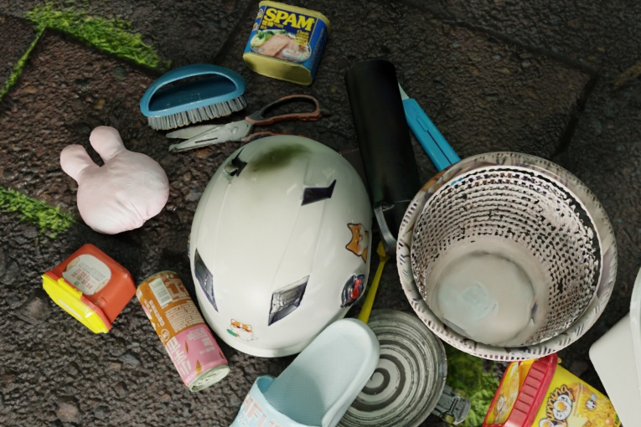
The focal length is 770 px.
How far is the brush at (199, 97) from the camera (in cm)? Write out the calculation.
Opposite edges: (139, 106), (245, 81)
Physical span across the line of sight ≈ 14.4 cm
Span in pixels = √((245 − 139)² + (106 − 81)²) = 109 px
Depth = focal length × physical span / span in pixels = 770 × 14.4 / 109 = 101.7 cm
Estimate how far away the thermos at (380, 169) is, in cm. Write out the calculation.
Opposite edges: (351, 66), (393, 255)
Physical span across the line of sight ≈ 24.1 cm
Span in pixels = √((393 − 351)² + (255 − 66)²) = 194 px
Depth = focal length × physical span / span in pixels = 770 × 24.1 / 194 = 95.7 cm
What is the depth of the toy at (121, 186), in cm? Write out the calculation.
Opposite edges: (93, 129), (150, 219)
Physical span across the line of sight ≈ 13.9 cm
Span in pixels = √((150 − 93)² + (219 − 129)²) = 107 px
Depth = focal length × physical span / span in pixels = 770 × 13.9 / 107 = 100.0 cm
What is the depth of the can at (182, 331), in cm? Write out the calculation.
Opposite edges: (153, 274), (213, 384)
Physical span across the line of sight ≈ 15.5 cm
Span in pixels = √((213 − 153)² + (384 − 274)²) = 125 px
Depth = focal length × physical span / span in pixels = 770 × 15.5 / 125 = 95.5 cm
